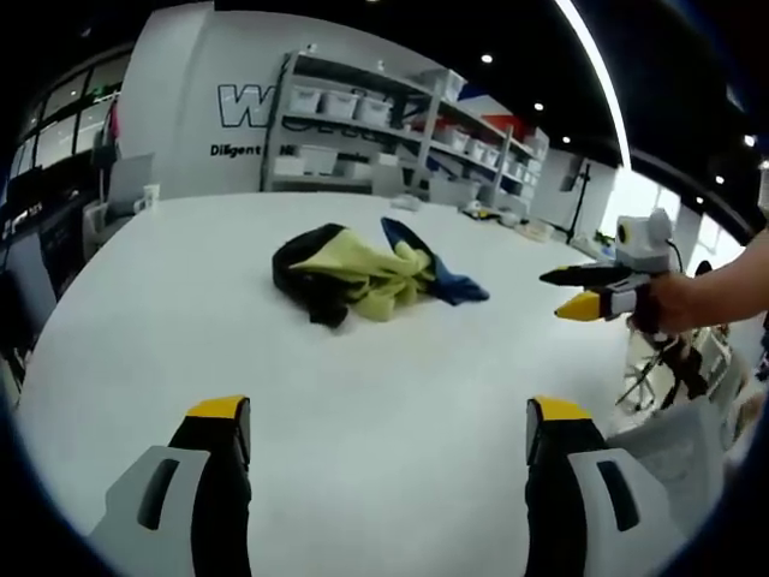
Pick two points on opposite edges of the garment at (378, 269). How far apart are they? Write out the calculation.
Physical size ≈ 24.1 cm
Endpoints: (274, 282), (441, 262)
Size in pixels = √((441 - 274)² + (282 - 262)²) = 168 px
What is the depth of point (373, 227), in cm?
68.7
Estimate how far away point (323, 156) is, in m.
2.101
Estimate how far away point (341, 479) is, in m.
0.139
